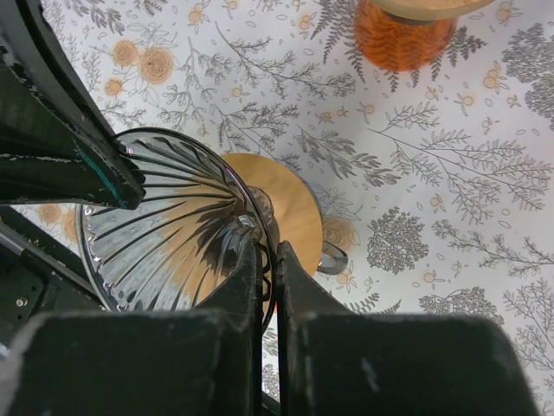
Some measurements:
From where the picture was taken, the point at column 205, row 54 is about 35.4 centimeters away.
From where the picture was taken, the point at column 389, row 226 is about 32.7 centimeters away.
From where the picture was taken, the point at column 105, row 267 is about 18.8 centimeters away.
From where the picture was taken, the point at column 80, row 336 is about 3.3 centimeters away.
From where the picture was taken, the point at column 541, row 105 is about 29.9 centimeters away.
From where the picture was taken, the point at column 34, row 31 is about 10.8 centimeters away.
